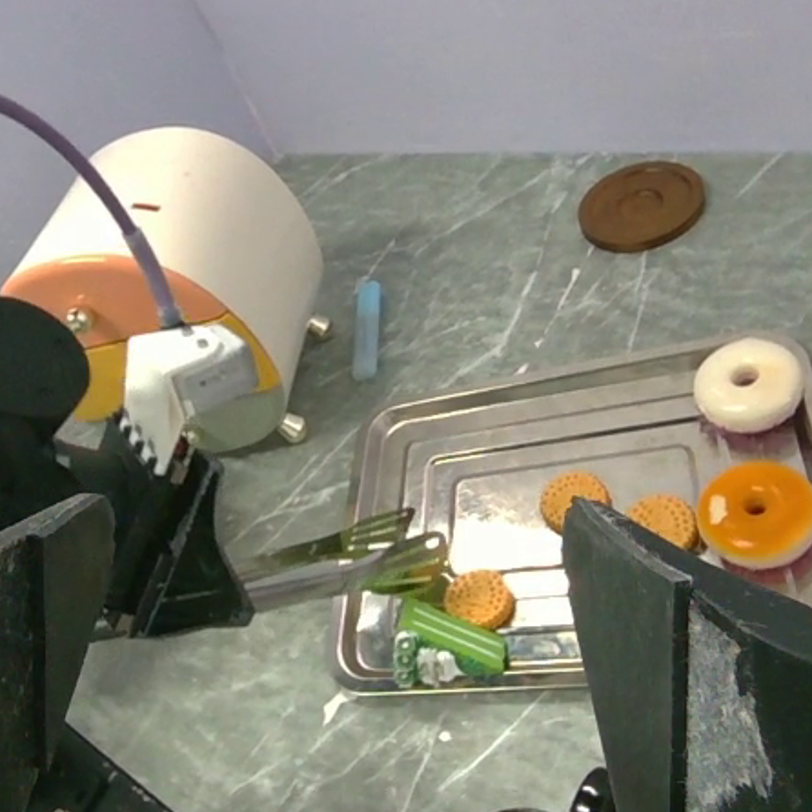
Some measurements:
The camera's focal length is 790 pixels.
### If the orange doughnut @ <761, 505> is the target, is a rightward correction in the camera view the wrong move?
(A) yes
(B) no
B

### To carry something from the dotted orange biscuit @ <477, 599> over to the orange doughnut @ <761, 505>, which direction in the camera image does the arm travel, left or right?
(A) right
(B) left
A

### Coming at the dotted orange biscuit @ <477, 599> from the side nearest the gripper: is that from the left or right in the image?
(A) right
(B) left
B

